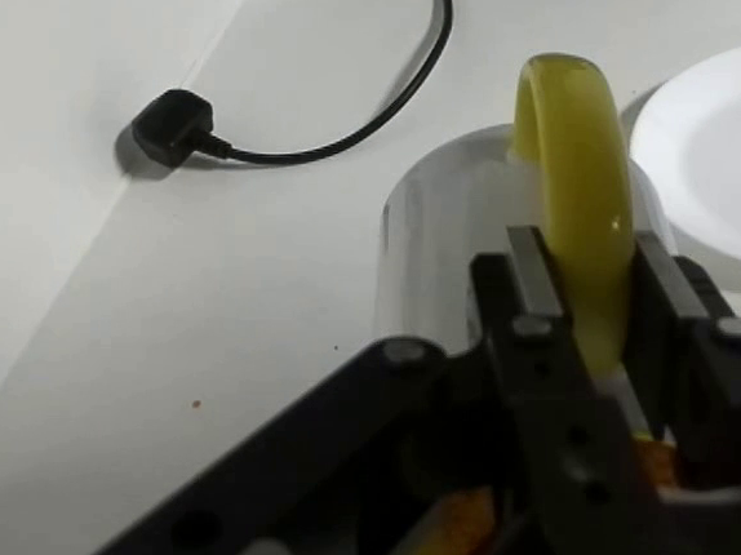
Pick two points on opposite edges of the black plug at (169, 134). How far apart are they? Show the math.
Actual span ≈ 5.1 cm
Endpoints: (139, 148), (211, 116)
Span in pixels = √((211 - 139)² + (148 - 116)²) = 79 px
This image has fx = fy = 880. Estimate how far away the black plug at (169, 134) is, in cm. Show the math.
Depth = focal length × actual span / span in pixels = 880 × 5.1 / 79 = 56.8 cm
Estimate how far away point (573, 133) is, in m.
0.16
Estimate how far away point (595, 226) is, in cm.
15.4
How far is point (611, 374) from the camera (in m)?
0.16
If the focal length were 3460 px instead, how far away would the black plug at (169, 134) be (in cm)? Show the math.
Depth = focal length × actual span / span in pixels = 3460 × 5.1 / 79 = 223.4 cm
